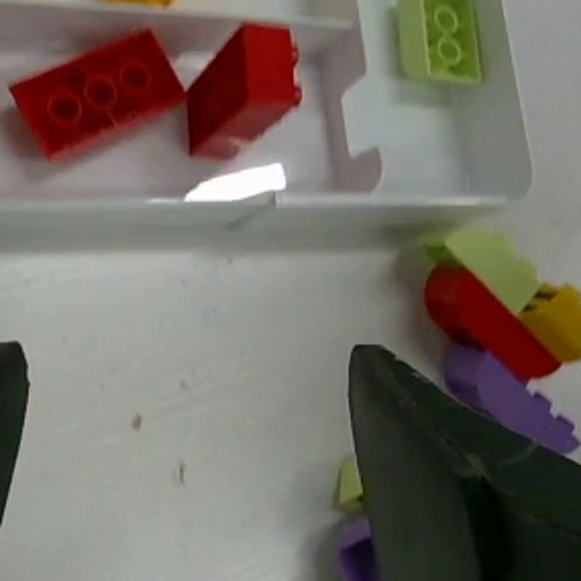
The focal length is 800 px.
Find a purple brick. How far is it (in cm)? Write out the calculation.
Pixel: (476, 376)
Opposite edges: (445, 359), (574, 436)
Apparent size = √((574 - 445)² + (436 - 359)²) = 150 px
Real size ≈ 6.6 cm
Depth = focal length × real size / apparent size = 800 × 6.6 / 150 = 35.2 cm
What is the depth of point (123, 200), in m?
0.29
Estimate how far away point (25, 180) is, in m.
0.31
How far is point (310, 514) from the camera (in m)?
0.34
